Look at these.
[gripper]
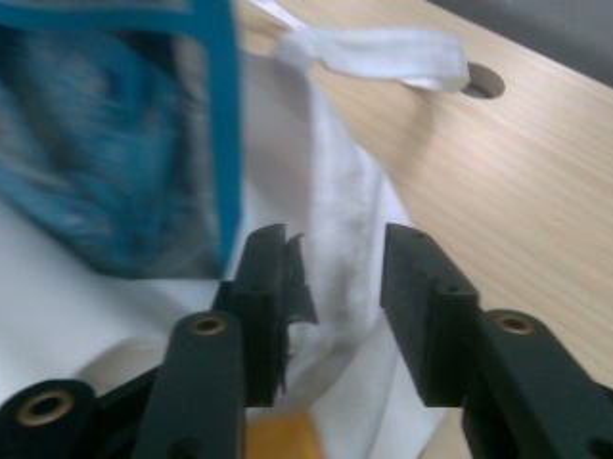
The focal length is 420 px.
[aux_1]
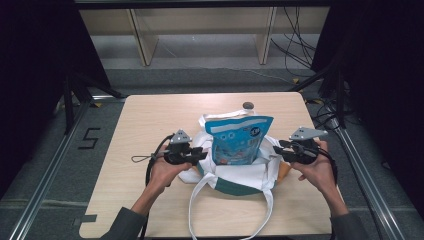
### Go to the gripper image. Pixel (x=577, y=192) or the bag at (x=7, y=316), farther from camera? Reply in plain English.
Of pixel (x=577, y=192) and the bag at (x=7, y=316), the one with the larger depth is pixel (x=577, y=192).

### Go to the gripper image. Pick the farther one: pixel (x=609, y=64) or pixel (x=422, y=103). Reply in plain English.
Ranking pixel (x=609, y=64) and pixel (x=422, y=103) by depth, the farther comes out as pixel (x=609, y=64).

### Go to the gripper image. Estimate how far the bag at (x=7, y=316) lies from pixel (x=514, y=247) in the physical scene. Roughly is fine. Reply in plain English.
Pixel (x=514, y=247) and the bag at (x=7, y=316) sit about 26 cm from each other.

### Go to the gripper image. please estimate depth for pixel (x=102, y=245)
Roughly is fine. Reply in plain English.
The scene depth at pixel (x=102, y=245) is 18 cm.

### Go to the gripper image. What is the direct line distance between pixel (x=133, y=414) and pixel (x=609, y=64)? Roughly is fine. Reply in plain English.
The real-world distance between pixel (x=133, y=414) and pixel (x=609, y=64) is approximately 207 cm.

